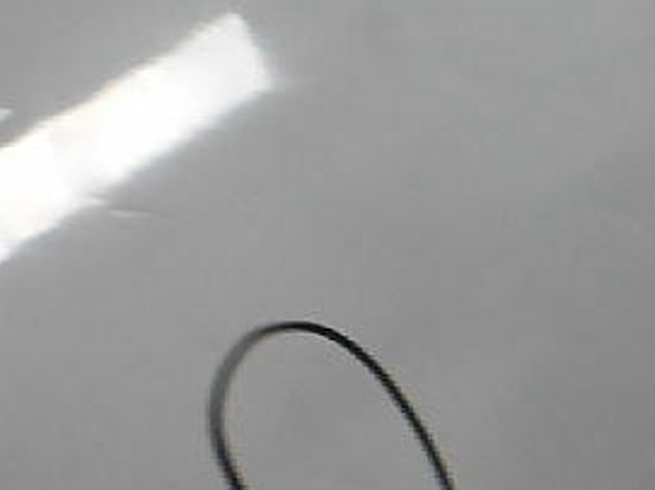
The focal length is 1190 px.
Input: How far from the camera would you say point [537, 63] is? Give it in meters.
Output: 0.389 meters.
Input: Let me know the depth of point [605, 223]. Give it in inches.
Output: 14.3 inches.
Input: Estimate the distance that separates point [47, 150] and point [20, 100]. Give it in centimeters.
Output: 1.8 centimeters.
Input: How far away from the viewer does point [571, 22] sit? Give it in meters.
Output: 0.401 meters.
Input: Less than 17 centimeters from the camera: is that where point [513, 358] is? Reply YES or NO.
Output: NO.
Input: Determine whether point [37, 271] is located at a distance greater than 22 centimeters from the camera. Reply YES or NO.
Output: YES.
